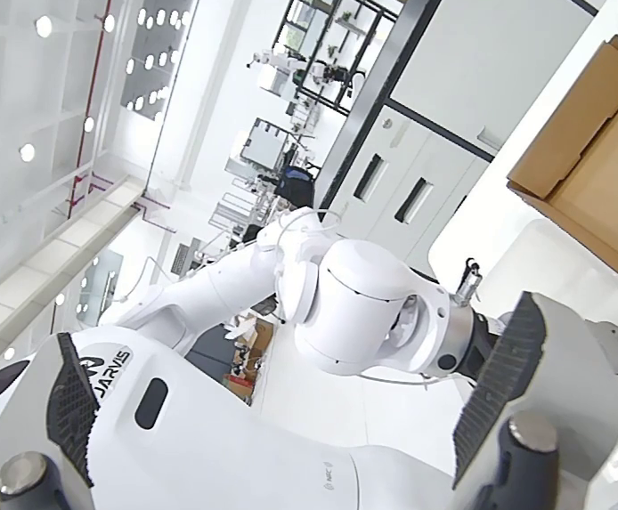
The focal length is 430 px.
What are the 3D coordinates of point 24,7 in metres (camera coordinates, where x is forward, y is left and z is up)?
(5.101, 3.327, 2.872)

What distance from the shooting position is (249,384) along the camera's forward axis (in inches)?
215.23

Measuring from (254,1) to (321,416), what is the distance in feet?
19.31

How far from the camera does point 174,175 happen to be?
696.9 centimetres

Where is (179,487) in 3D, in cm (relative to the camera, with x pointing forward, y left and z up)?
(38.4, 12.9, -22.4)

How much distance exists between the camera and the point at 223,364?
534.5cm

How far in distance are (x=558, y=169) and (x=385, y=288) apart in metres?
0.44

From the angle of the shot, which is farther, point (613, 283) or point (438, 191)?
point (438, 191)

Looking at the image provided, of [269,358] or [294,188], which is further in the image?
[269,358]

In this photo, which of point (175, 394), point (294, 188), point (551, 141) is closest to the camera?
point (175, 394)

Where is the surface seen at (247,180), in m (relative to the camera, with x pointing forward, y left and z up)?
(6.116, 0.935, 1.011)

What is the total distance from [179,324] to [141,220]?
6883mm

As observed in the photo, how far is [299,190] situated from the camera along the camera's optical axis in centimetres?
390.2

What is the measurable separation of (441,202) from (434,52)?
1.160 feet

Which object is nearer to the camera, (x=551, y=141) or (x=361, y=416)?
(x=551, y=141)

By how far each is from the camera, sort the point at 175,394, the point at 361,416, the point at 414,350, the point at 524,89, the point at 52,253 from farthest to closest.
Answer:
the point at 52,253
the point at 361,416
the point at 524,89
the point at 175,394
the point at 414,350

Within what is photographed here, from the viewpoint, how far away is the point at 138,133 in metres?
6.87

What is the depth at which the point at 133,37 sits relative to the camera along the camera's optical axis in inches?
259.37

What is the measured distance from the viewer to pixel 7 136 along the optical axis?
540.3 centimetres

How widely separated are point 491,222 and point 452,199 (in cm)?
38.1

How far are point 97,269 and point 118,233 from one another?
646mm

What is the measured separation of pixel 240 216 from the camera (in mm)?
6262

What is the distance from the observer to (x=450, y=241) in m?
0.91
